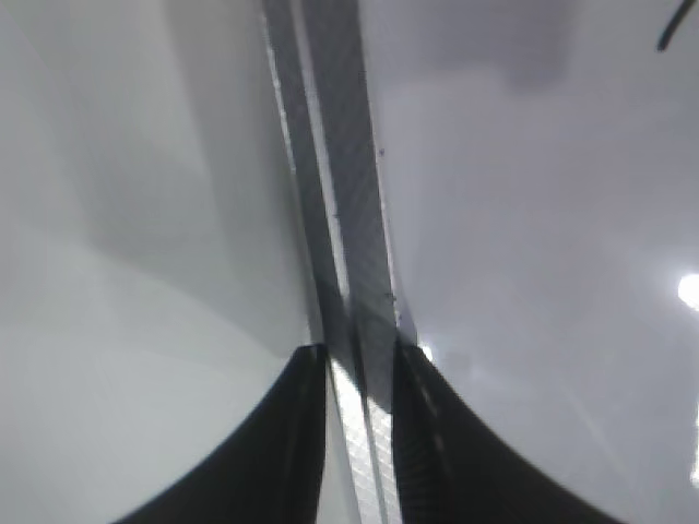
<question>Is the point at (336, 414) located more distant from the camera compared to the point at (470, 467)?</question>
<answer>Yes</answer>
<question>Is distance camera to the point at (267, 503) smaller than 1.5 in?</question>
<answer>No</answer>
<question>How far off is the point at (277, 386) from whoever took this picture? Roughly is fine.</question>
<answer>About 4 in</answer>
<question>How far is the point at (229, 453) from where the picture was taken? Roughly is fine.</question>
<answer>About 3 in</answer>
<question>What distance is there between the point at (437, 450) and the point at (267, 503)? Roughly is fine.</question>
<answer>About 1 in</answer>
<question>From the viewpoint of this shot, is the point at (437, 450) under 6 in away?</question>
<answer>Yes</answer>
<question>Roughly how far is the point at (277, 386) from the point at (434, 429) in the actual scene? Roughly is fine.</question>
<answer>About 1 in</answer>
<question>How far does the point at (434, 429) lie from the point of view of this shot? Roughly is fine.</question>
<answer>About 3 in</answer>
